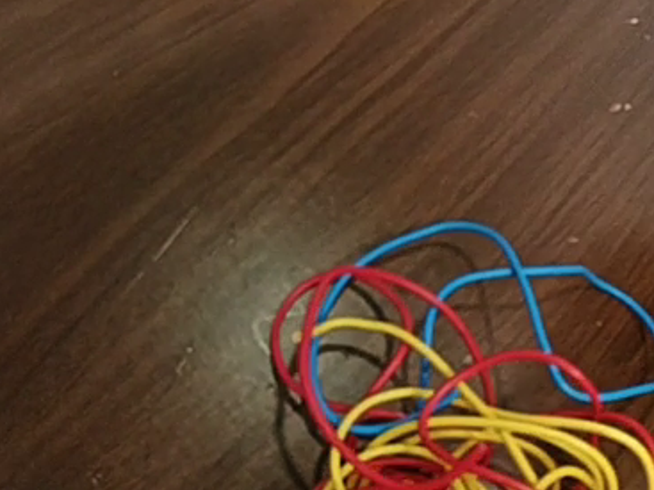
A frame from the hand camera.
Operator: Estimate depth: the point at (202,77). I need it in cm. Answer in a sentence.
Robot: The camera is separated from the point at (202,77) by 16.5 cm.
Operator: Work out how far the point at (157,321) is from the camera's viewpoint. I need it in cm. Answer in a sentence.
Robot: From the viewpoint of this photo, the point at (157,321) is 13.9 cm away.
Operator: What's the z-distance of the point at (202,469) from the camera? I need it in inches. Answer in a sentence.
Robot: The z-distance from the camera to the point at (202,469) is 5.0 in.
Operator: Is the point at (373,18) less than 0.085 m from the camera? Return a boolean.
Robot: false
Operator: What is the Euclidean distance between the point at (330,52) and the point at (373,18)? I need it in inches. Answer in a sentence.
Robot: distance from the point at (330,52) to the point at (373,18) is roughly 0.8 in
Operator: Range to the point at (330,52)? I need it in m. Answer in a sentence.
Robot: The z-distance from the camera to the point at (330,52) is 0.173 m.
